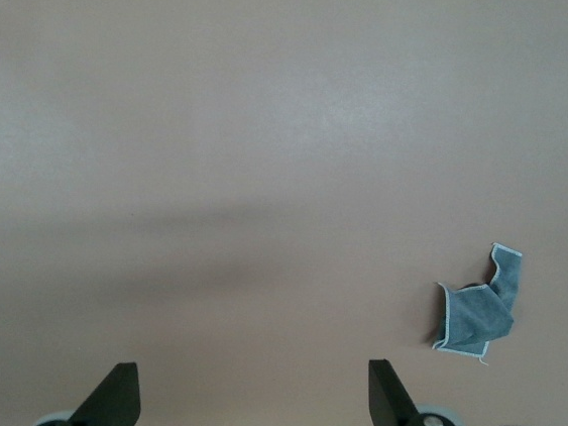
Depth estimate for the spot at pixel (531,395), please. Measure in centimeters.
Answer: about 66.4 centimeters
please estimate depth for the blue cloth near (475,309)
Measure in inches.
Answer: about 23.9 inches
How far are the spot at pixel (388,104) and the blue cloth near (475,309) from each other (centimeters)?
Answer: about 34.7 centimeters
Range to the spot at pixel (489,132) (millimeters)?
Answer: about 600 millimeters
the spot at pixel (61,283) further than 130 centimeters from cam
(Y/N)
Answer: N
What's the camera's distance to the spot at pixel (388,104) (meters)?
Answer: about 0.594 meters
